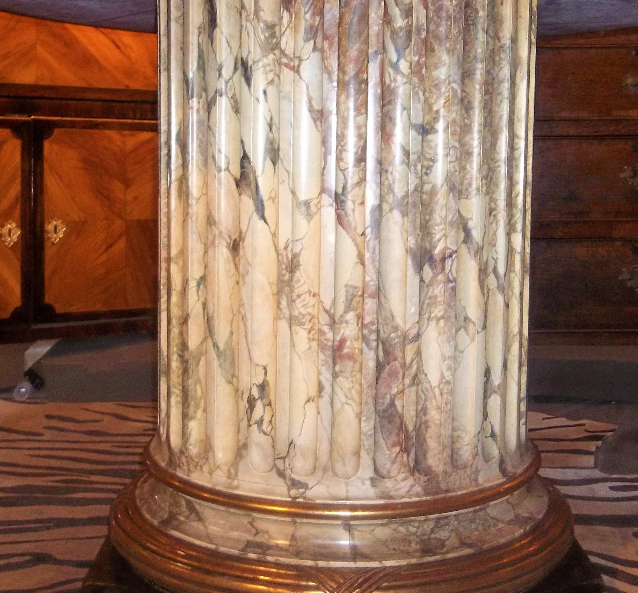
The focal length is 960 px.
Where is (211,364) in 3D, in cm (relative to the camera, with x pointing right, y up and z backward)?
(-14, -9, -124)

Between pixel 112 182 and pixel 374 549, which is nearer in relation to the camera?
pixel 374 549

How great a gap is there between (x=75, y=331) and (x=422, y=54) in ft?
6.39

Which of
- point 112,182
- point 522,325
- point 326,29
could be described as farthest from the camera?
point 112,182

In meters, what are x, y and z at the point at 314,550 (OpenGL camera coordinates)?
(-0.01, -0.31, -1.17)

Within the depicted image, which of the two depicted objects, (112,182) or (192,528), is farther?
(112,182)

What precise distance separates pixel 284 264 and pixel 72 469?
1001 millimetres

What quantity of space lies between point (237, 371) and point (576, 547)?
0.55m

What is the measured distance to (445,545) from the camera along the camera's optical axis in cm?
120

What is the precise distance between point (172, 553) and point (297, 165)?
0.51 metres

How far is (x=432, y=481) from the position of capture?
121 centimetres

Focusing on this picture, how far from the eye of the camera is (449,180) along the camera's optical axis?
1.18 meters

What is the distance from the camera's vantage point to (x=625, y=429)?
7.89 feet

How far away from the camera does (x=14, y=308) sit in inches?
108

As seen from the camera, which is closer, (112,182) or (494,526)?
(494,526)

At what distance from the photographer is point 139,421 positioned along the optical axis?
7.75 ft

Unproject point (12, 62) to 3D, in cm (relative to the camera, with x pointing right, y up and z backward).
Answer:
(-86, 66, -267)

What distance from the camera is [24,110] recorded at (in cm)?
270

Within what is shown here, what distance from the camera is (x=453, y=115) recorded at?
3.86ft

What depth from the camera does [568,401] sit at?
274 cm

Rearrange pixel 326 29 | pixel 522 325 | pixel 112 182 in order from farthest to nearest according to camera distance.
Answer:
pixel 112 182
pixel 522 325
pixel 326 29

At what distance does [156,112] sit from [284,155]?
6.12 feet

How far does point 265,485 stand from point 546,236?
1850 millimetres
